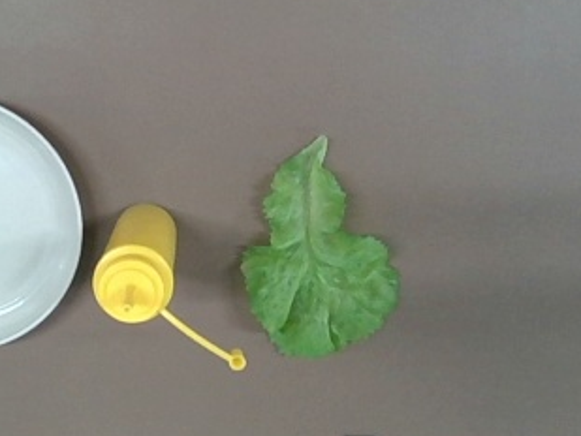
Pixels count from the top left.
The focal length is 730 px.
point (23,53) vs point (497,386) farther: point (497,386)
point (570,425) vs point (4,282) farther: point (570,425)
point (574,94) z distance from camera: 579 mm
spatial distance point (4,282) to point (472,252): 366 mm
line length point (574,94) to point (497,386): 238 mm
range to point (471,232): 593 mm
real distance point (23,53) to point (471,232): 369 mm
